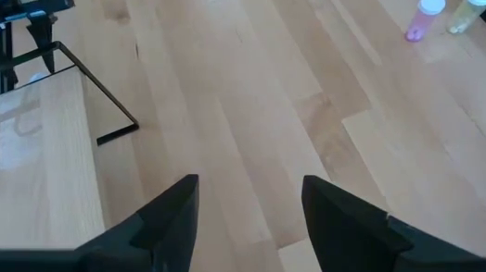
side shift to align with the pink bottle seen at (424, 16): Right: 0.248 metres
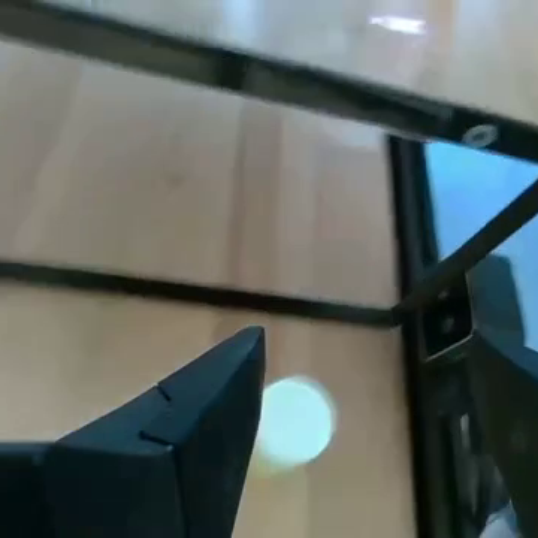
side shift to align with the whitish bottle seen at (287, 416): Left: 0.021 metres
